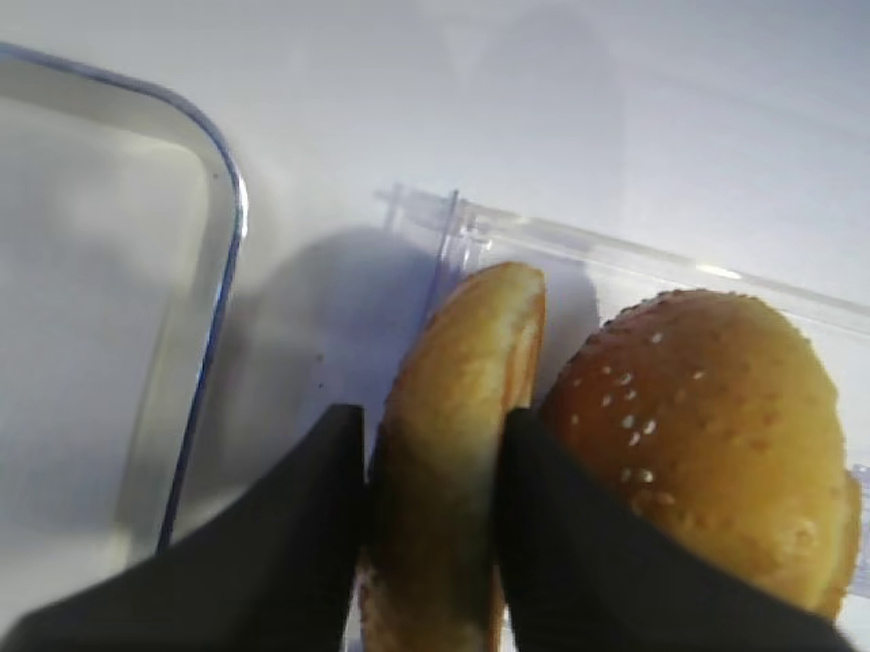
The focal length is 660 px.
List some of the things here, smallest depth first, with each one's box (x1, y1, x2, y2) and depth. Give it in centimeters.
- brown bread roll: [360, 264, 545, 652]; 10.3 cm
- brown bread roll: [541, 291, 859, 618]; 11.3 cm
- white metal tray: [0, 43, 247, 628]; 18.6 cm
- clear plastic container: [397, 190, 870, 651]; 19.9 cm

